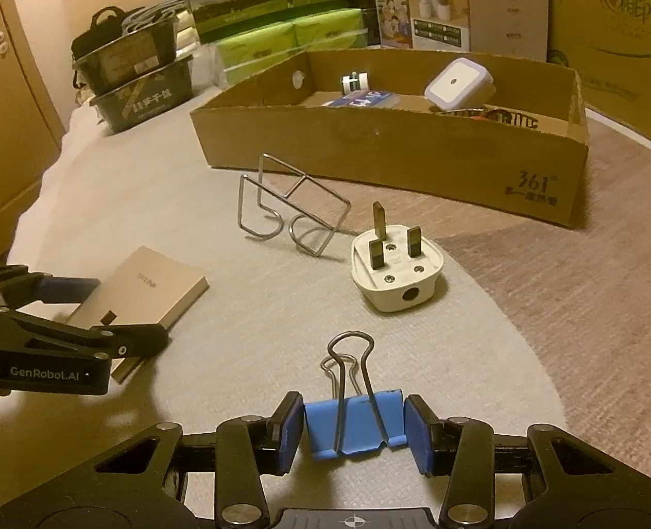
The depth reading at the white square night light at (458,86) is 0.343 m.
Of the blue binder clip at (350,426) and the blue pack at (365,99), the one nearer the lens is the blue binder clip.
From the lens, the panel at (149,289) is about 0.243 m away.
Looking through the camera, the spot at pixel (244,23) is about 0.575 m away.
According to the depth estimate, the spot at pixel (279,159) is 0.323 m from the camera.
